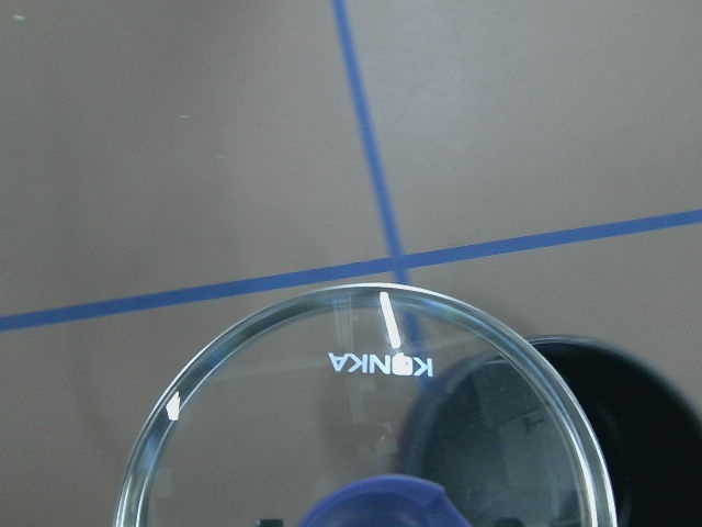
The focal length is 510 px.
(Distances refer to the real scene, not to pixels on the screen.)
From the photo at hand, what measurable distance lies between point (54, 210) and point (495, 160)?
1.045 feet

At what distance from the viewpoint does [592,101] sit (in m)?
0.395

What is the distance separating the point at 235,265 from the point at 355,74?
0.561 feet

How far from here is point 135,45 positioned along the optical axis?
38.1 cm

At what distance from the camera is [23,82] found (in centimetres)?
37.1

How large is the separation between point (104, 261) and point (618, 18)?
437 millimetres

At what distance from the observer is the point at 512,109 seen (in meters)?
0.389

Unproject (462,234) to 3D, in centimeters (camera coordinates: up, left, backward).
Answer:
(2.3, -8.1, -36.9)

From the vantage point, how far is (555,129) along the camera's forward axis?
0.388m

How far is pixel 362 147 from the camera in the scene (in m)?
0.377

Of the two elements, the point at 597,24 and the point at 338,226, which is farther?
the point at 597,24

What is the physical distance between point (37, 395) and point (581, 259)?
386 millimetres

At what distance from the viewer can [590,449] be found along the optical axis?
0.689 ft

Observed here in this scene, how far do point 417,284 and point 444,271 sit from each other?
22mm

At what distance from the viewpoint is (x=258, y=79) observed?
0.382 meters

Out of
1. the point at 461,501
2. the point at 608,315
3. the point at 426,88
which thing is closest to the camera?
the point at 461,501

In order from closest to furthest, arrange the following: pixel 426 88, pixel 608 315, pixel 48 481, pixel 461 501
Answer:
pixel 461 501 → pixel 48 481 → pixel 608 315 → pixel 426 88

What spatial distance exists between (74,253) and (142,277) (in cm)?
5.0

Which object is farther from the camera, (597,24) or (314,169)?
(597,24)

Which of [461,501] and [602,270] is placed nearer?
[461,501]

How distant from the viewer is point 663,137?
1.288 ft

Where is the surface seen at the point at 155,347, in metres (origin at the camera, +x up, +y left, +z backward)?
(-0.055, 0.132, -0.342)

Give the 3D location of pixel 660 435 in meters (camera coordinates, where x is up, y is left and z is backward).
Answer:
(-0.108, -0.197, -0.323)
